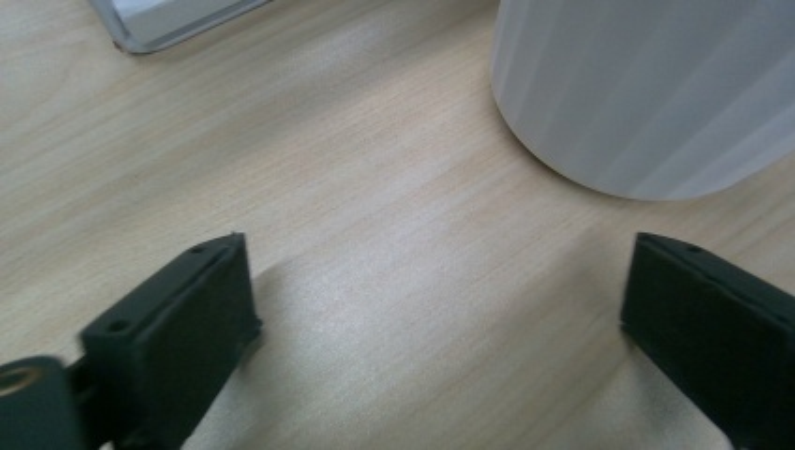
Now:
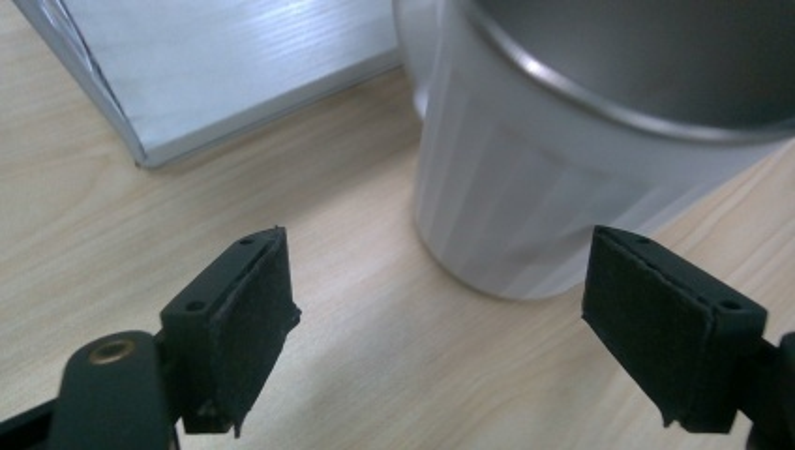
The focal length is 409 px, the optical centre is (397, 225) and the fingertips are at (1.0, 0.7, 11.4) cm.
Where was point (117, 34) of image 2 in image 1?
out of view
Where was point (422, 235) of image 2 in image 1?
[508, 123]
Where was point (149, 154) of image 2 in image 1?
[130, 28]
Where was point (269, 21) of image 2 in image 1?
out of view
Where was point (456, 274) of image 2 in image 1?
[560, 172]
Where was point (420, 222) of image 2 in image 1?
[503, 108]
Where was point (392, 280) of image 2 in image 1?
[468, 181]
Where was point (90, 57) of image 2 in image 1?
out of view
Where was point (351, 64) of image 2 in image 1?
out of view
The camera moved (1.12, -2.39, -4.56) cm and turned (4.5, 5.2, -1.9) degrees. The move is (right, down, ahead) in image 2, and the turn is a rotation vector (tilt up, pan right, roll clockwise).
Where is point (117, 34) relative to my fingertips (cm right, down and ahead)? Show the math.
Same point in image 1: out of view, so can't triangulate
Depth ~ 18.9 cm
Right of the camera ~ -13.1 cm
Down from the camera ~ -8.9 cm
From the fingertips = (right, down, depth) - fingertips = (-13.1, -8.9, 18.9) - (1.0, 0.7, 11.4) = (-14.1, -9.6, 7.5) cm
Between the fingers? no
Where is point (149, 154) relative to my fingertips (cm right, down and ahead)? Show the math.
Same point in image 1: (130, 28)
Lens distortion: small
Corrected for the turn = (130, 28) rotated by (-4.5, -5.2, 1.9) degrees = (91, 46)
Shift in y = 46 - 154 = -108 px
Pixels from centre = 46 - 225 = -179 px
Depth = (focal length * move down - pixels from centre * move ahead) / shift = (409 * (-2.39) - (-179) * (-4.56)) / (-108) = (-977.51 - 816.24) / (-108) = -1793.75 / (-108) = 16.6 cm
Right of the camera = (x - centre x) * depth / focal length = (149 - 397) * 16.6 / 409 = -10.1 cm
Down from the camera = (y - centre y) * depth / focal length = (154 - 225) * 16.6 / 409 = -2.9 cm
From the fingertips = (right, down, depth) - fingertips = (-10.1, -2.9, 16.6) - (1.0, 0.7, 11.4) = (-11.1, -3.6, 5.2) cm
Between the fingers? no
